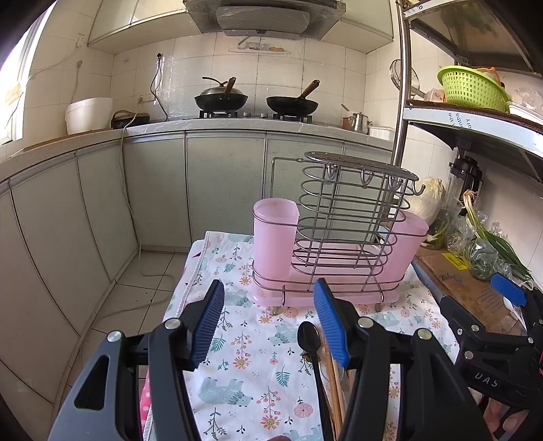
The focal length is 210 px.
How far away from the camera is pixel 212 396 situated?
18.8 centimetres

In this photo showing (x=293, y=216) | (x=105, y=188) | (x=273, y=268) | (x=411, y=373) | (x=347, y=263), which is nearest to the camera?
(x=411, y=373)

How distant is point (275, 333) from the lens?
0.936ft

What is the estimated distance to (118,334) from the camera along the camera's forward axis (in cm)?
6.1

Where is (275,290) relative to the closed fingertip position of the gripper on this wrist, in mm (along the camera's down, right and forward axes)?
(58, 9, 186)

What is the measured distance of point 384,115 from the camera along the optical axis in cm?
109.2

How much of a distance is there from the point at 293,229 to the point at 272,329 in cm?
15.4

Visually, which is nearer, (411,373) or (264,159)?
(411,373)

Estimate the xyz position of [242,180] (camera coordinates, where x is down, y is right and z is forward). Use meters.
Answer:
(-0.251, -0.137, 1.020)

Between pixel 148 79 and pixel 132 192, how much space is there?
3.223 ft

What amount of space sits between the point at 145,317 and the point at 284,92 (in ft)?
5.389

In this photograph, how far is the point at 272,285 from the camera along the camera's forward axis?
1.039ft

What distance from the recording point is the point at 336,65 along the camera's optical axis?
117.5cm

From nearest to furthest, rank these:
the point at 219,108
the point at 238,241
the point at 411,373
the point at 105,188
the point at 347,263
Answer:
1. the point at 411,373
2. the point at 347,263
3. the point at 238,241
4. the point at 105,188
5. the point at 219,108

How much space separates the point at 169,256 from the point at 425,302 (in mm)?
1282

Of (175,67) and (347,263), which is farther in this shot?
(175,67)

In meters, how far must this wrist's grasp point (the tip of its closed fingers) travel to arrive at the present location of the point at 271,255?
0.156

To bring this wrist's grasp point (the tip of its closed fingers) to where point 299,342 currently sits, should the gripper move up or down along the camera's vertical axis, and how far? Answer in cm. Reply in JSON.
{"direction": "down", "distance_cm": 12.3}

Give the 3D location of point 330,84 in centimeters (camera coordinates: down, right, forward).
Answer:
(-110.7, 45.9, 125.6)

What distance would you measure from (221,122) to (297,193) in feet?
1.725

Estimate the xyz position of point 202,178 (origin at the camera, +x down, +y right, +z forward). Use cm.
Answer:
(-26.4, -33.8, 99.5)

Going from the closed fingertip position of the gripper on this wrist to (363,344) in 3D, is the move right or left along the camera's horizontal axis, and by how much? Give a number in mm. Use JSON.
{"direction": "right", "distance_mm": 37}

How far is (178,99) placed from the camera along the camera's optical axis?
4.044ft

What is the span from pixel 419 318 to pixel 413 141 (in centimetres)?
99.8

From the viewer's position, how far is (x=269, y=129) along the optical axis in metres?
0.901

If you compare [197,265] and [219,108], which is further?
[219,108]

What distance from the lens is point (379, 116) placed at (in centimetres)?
115.2
